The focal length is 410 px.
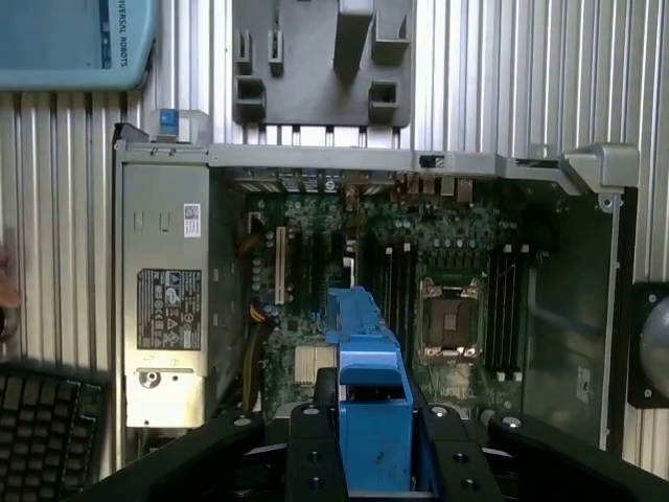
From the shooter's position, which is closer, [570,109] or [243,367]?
[243,367]

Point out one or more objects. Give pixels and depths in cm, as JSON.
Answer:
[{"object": "motherboard", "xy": [418, 282], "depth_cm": 47.6}, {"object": "keyboard", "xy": [41, 429], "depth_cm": 46.1}]

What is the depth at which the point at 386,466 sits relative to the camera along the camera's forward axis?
0.111 metres

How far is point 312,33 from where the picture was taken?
1.537ft

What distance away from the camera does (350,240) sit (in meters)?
0.413

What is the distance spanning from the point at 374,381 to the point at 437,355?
1.253 feet

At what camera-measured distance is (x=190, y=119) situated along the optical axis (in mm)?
339

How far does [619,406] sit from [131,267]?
413 millimetres

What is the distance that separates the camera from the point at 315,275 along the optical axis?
1.555 feet

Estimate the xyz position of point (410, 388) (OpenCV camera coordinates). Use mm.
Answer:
(23, 40, 123)

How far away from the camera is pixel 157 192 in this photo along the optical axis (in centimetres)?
31.7

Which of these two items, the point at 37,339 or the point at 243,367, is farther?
the point at 37,339

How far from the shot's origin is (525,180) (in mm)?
348

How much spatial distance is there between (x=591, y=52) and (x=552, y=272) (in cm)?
27.6

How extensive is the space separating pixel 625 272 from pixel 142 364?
0.395m

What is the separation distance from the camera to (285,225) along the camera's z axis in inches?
18.47

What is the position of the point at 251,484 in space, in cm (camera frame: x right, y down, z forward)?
(-2.0, 5.5, 9.8)

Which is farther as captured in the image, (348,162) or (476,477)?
(348,162)
